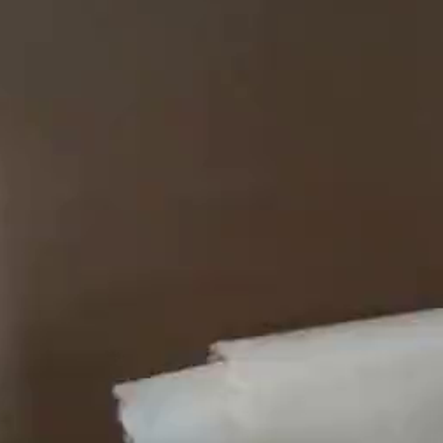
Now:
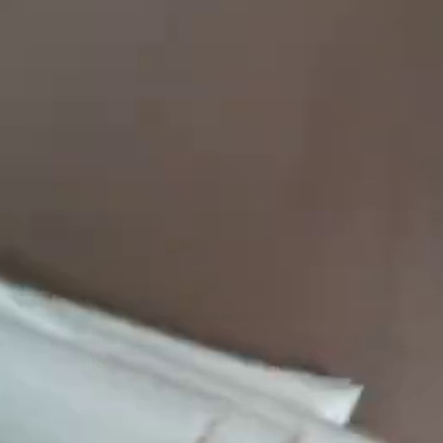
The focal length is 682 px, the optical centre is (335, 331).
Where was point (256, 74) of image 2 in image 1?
out of view
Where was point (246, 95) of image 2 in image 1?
out of view
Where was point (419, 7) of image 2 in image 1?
out of view
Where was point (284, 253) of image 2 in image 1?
out of view
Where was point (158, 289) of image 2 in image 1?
out of view
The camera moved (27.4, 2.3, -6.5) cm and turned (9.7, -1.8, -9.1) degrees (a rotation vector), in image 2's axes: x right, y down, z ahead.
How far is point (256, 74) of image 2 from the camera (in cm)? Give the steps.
In image 1: out of view, so can't triangulate
Estimated depth ≈ 28.2 cm
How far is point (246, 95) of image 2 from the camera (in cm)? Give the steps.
In image 1: out of view, so can't triangulate
Estimated depth ≈ 28.2 cm
